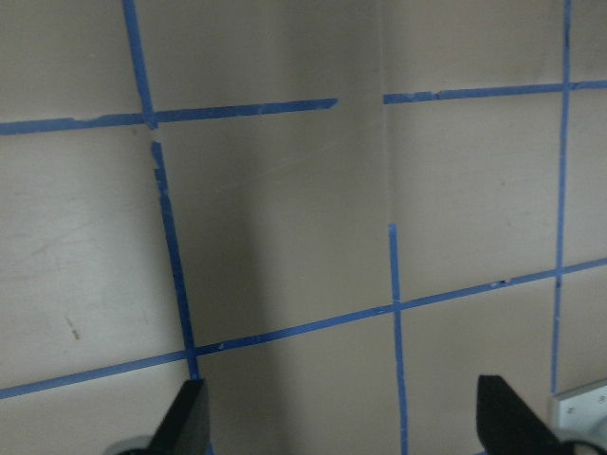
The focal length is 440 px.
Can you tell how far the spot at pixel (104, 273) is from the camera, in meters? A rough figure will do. 0.43 meters
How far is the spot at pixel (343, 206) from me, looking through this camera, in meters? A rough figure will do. 0.47 meters
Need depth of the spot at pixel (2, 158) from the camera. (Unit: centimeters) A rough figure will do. 39 centimeters
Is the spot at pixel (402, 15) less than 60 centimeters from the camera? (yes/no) Yes
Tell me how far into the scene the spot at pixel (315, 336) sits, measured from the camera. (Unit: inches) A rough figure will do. 19 inches
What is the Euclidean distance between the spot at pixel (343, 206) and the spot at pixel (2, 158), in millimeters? 324 millimeters
